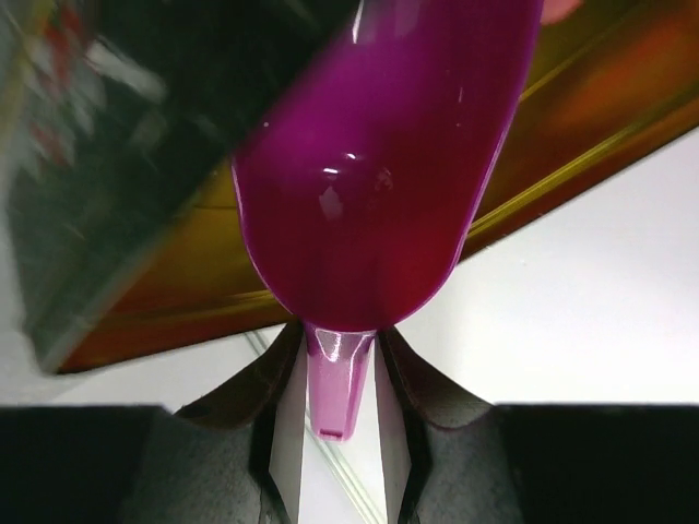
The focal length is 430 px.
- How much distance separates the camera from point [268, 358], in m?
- Approximately 0.101 m
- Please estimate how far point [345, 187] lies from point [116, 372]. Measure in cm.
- Approximately 75.7 cm
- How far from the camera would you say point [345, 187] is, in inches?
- Approximately 4.4 in
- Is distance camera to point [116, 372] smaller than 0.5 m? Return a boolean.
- False
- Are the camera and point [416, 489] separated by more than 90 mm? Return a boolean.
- False
